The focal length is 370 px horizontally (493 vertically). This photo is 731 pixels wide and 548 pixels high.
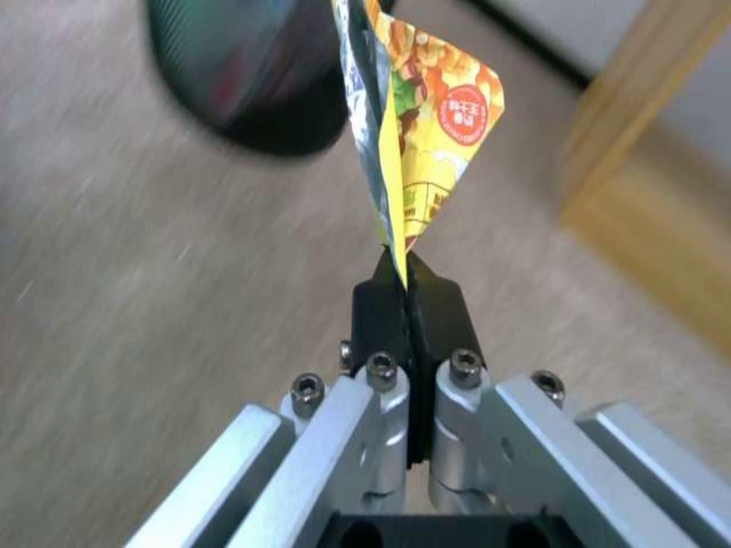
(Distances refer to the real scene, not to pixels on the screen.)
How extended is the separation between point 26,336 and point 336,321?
27.6cm

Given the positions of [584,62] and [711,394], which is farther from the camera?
[584,62]

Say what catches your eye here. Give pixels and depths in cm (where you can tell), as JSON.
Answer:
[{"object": "yellow snack wrapper", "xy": [415, 114], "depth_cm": 13.2}, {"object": "bin", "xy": [251, 69]}]

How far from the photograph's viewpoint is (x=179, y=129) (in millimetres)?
477

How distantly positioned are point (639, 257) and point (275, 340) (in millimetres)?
599

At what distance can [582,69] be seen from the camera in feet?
3.180

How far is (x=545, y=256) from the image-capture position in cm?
62.0

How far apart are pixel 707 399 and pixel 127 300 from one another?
2.610ft

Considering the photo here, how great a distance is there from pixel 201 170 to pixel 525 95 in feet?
2.529

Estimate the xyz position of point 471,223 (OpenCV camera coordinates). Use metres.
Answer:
(0.169, -0.063, 0.603)

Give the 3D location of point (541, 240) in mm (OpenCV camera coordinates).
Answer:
(300, -45, 638)

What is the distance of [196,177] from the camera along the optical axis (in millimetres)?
447

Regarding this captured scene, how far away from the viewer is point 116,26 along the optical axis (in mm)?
533

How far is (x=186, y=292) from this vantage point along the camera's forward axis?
374mm

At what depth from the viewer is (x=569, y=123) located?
2.896 feet

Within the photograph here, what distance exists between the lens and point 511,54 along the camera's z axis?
39.13 inches

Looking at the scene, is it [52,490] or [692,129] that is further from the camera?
[692,129]

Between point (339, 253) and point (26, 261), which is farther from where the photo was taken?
point (339, 253)
